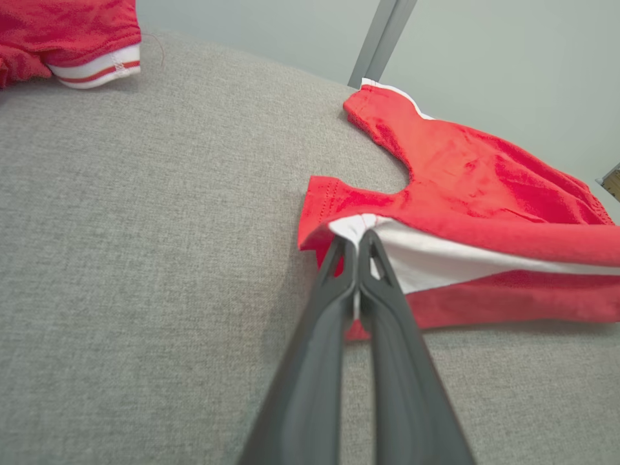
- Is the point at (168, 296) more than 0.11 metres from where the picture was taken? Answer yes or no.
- yes
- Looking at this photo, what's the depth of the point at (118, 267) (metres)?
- approximately 0.142 metres
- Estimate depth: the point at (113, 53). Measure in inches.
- approximately 7.8 inches
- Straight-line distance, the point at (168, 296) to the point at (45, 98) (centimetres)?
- approximately 14.7 centimetres
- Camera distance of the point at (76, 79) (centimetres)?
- approximately 19.5 centimetres
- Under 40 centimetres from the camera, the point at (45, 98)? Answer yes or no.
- yes
